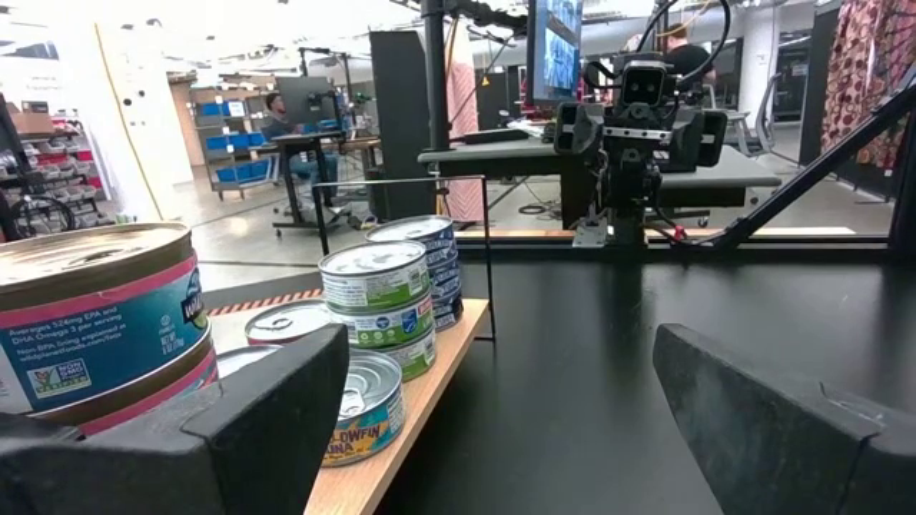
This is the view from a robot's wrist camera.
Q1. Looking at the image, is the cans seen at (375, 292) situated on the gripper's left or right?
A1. Looks like left.

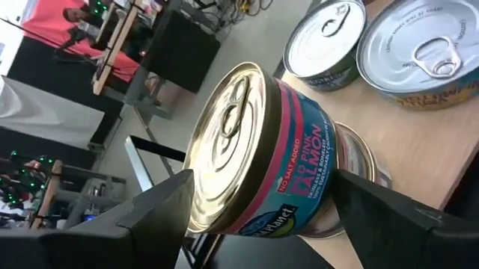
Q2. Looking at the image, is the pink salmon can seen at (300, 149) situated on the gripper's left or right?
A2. Looks like right.

